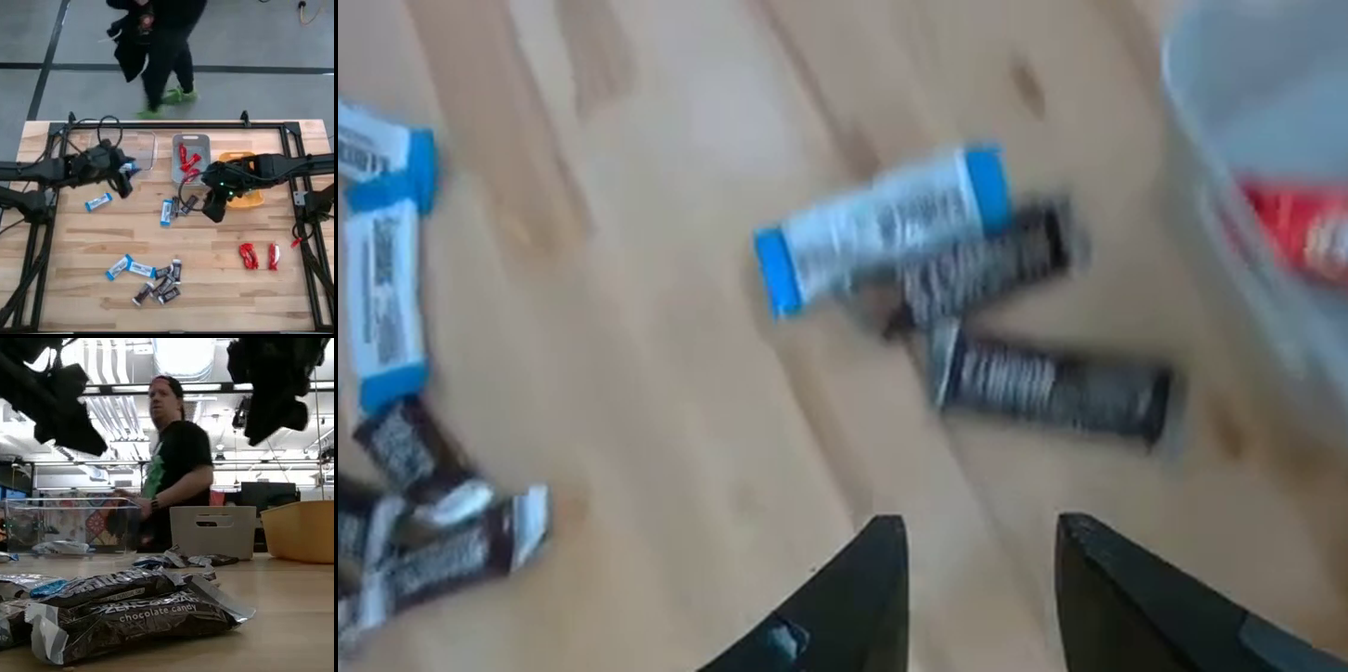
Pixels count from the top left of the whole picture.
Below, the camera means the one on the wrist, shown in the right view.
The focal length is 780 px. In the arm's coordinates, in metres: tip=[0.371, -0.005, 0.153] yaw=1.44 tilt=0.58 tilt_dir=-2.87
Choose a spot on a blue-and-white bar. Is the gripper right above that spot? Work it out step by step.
Blue-and-white bar: pixel (880, 227)
Going straight down, the gripper lands at: (1076, 557)
Offset right in the picture: about -0.063 m
Offset up in the picture: about 0.115 m
Picture right, in the arm's axes = (cos(yaw), sin(yaw)) = (cos(1.44), sin(1.44)) = (0.130, 0.991)
Picture up, in the arm's axes = (-sin(yaw), cos(yaw)) = (-0.991, 0.130)
Move = offset right * picture right + offset up * picture up = -0.063 * (0.130, 0.991) + 0.115 * (-0.991, 0.130) = (-0.122, -0.047) m
New position = tip + move = (0.371, -0.005) + (-0.122, -0.047) = (0.249, -0.052) m
Distance to move = sqrt((-0.122)^2 + (-0.047)^2) = 0.131 m
Lined up (within 0.02 m)? 0.131 >= 0.02, so no
